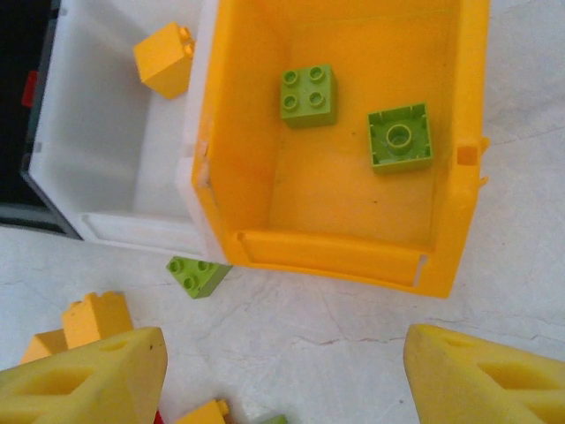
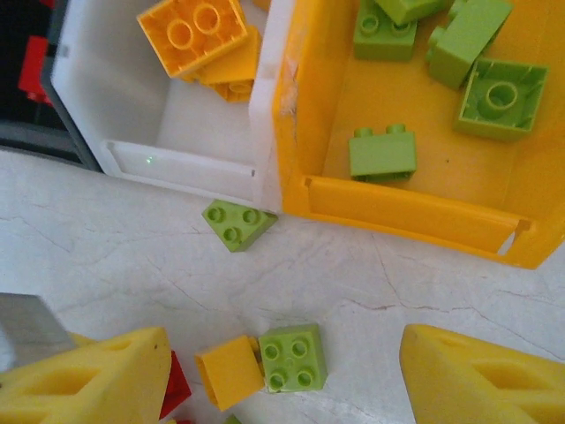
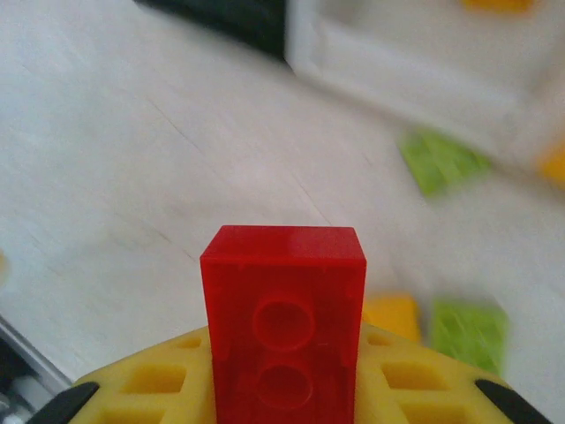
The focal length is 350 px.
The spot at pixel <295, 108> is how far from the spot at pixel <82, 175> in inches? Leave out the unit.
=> 7.1
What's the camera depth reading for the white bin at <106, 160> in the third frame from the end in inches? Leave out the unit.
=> 9.9
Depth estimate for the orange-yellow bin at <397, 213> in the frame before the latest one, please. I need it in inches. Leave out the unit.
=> 6.3
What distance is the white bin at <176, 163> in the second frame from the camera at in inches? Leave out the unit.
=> 7.6
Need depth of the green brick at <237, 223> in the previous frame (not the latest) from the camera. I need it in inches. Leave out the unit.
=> 8.1
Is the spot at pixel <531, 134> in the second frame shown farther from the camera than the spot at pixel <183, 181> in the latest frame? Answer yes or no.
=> no
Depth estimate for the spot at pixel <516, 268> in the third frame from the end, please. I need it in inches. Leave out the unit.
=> 7.1
